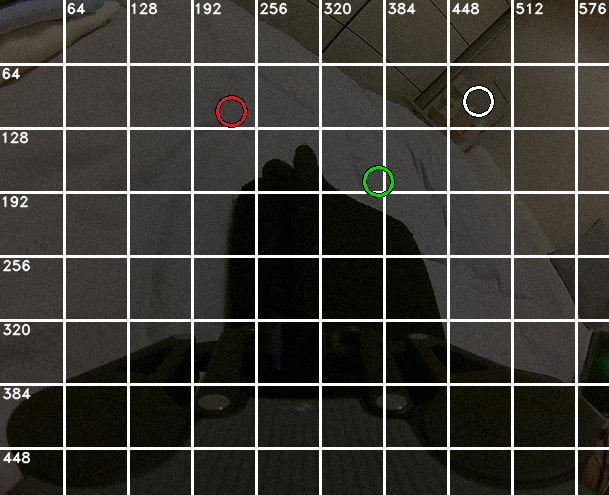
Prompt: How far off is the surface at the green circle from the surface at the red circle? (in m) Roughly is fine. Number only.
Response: 0.34

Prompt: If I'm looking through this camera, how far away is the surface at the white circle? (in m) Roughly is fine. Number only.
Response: 1.69

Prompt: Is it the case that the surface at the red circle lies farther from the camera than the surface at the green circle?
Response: no

